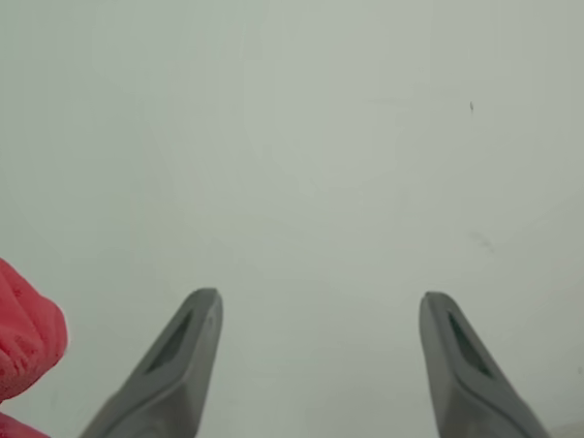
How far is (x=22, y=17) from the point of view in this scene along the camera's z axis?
665mm

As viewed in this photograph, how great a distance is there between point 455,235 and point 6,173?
598 millimetres

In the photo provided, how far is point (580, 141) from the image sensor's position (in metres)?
0.56

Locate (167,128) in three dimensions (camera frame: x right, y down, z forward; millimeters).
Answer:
(-154, -111, 658)

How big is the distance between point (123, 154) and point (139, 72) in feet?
0.34

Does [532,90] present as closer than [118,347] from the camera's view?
Yes

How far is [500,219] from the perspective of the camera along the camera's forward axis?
1.965 ft

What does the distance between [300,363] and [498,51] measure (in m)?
0.46

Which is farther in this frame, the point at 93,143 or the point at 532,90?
the point at 93,143

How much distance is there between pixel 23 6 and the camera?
66.2cm

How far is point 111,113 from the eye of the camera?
0.67 m

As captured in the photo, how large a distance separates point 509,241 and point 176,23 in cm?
47.4

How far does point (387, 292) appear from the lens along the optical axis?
2.124 feet

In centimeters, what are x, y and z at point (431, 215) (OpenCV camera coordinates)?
(17.0, -0.4, 61.5)

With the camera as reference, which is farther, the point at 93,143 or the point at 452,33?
the point at 93,143

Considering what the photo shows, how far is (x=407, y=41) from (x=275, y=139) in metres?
0.19

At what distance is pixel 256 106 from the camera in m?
0.63

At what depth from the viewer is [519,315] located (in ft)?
2.03

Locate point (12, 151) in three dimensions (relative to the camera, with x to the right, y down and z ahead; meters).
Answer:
(-0.370, -0.088, 0.706)

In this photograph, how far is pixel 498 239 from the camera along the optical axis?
60.4 centimetres

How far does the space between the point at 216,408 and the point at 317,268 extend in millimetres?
274
